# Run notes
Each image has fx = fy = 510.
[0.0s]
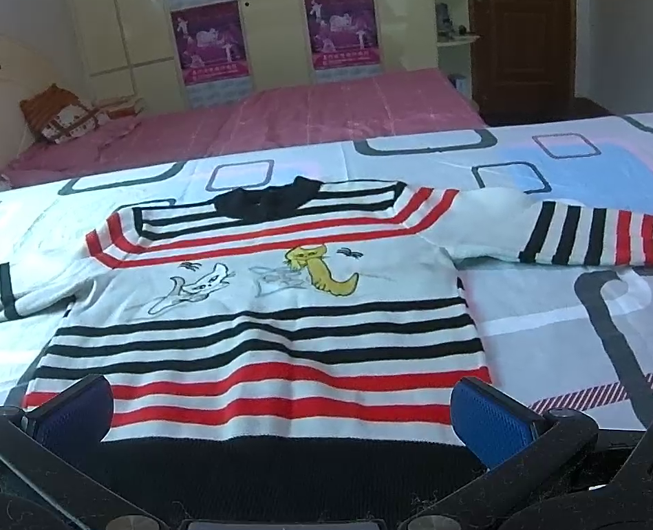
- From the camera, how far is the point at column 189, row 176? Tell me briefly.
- About 0.85m.
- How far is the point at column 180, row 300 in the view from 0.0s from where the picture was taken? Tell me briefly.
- Somewhere near 0.54m.
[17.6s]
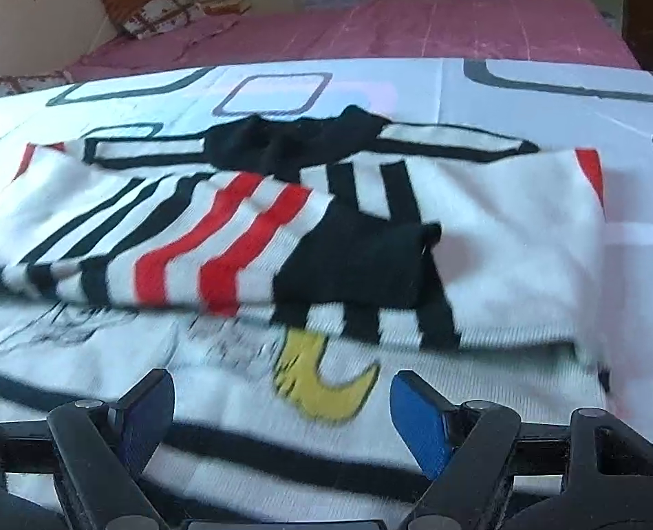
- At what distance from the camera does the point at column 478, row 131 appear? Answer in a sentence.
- It's roughly 0.38m from the lens.
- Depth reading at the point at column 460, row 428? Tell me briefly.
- About 0.09m.
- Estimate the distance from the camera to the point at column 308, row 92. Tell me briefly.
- 0.50m, roughly.
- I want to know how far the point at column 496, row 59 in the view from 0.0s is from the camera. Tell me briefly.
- Close to 3.19m.
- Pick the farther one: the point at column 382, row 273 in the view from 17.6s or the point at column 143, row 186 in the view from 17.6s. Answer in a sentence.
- The point at column 143, row 186 in the view from 17.6s is farther.
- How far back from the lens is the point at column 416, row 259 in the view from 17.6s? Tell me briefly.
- Maybe 0.27m.
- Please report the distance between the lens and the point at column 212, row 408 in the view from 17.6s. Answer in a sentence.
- That's 0.22m.
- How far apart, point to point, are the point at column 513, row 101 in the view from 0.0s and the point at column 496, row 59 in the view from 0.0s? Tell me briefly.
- roughly 0.33m
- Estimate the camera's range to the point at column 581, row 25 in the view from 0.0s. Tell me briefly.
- Roughly 3.06m.
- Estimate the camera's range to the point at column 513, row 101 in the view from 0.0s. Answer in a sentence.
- That's 3.35m.
